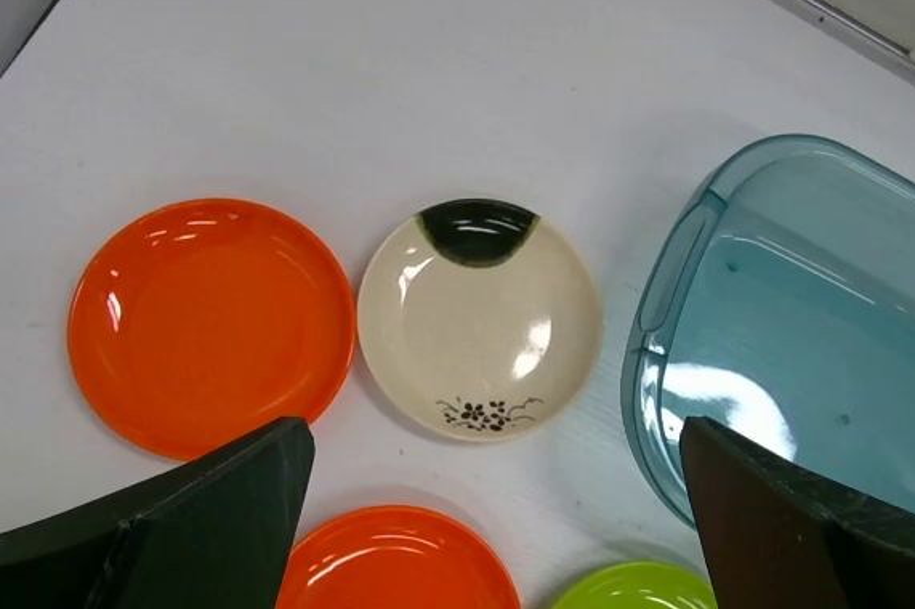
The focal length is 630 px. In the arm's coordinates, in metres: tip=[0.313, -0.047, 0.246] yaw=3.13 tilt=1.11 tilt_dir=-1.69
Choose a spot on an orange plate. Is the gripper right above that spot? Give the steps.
Orange plate: at (212, 321)
Where the gripper would land: (422, 468)
Offset right in the picture ≈ -0.123 m
Offset up in the picture ≈ 0.083 m
Picture right, in the arm's axes = (cos(yaw), sin(yaw)) = (cos(3.13), sin(3.13)) = (-1.000, 0.012)
Picture up, in the arm's axes = (-sin(yaw), cos(yaw)) = (-0.012, -1.000)
Move = offset right * picture right + offset up * picture up = -0.123 * (-1.000, 0.012) + 0.083 * (-0.012, -1.000) = (0.122, -0.084) m
New position = tip + move = (0.313, -0.047) + (0.122, -0.084) = (0.435, -0.131) m
Distance to move = sqrt(0.122^2 + (-0.084)^2) = 0.148 m
Lined up (within 0.02 m)? 0.148 >= 0.02, so no
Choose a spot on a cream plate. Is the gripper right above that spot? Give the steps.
Cream plate: at (478, 313)
Where the gripper would land: (422, 468)
Offset right in the picture ≈ 0.031 m
Offset up in the picture ≈ 0.096 m
Picture right, in the arm's axes = (cos(yaw), sin(yaw)) = (cos(3.13), sin(3.13)) = (-1.000, 0.012)
Picture up, in the arm's axes = (-sin(yaw), cos(yaw)) = (-0.012, -1.000)
Move = offset right * picture right + offset up * picture up = 0.031 * (-1.000, 0.012) + 0.096 * (-0.012, -1.000) = (-0.032, -0.096) m
New position = tip + move = (0.313, -0.047) + (-0.032, -0.096) = (0.281, -0.143) m
Distance to move = sqrt((-0.032)^2 + (-0.096)^2) = 0.101 m
Lined up (within 0.02 m)? 0.101 >= 0.02, so no
